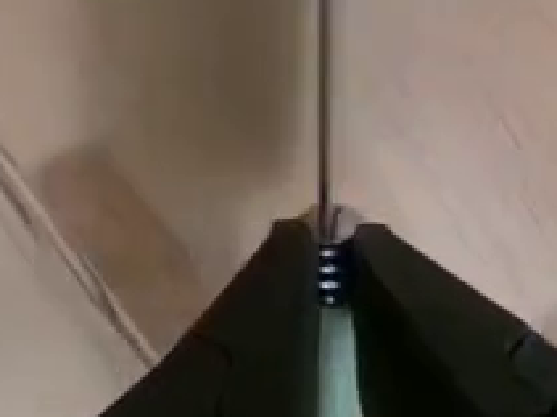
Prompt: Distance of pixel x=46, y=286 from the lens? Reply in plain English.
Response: Maybe 13.3 centimeters.

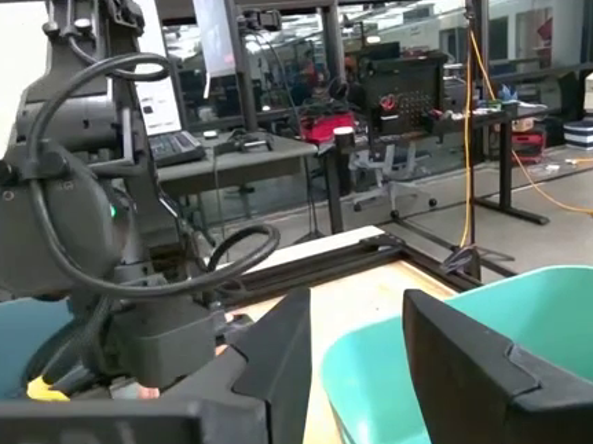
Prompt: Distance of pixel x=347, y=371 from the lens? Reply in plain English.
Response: Maybe 36.4 centimeters.

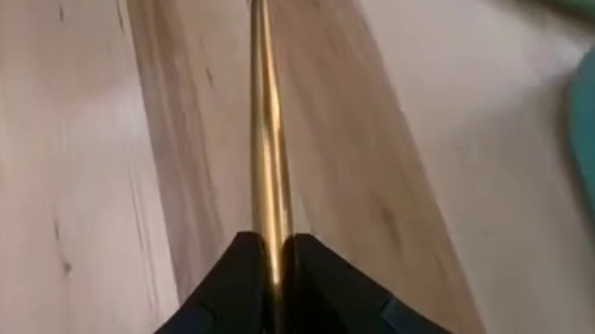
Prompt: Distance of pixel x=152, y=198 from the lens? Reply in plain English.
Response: Maybe 15.4 centimeters.

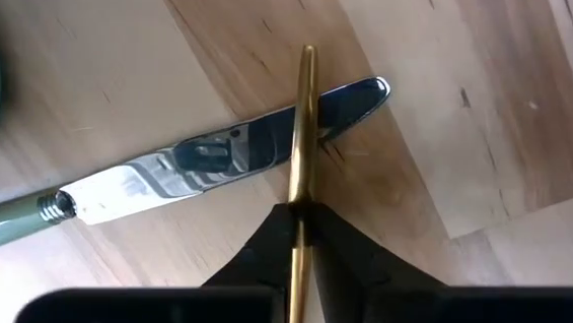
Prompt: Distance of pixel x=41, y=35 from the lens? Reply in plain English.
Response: Maybe 9.3 centimeters.

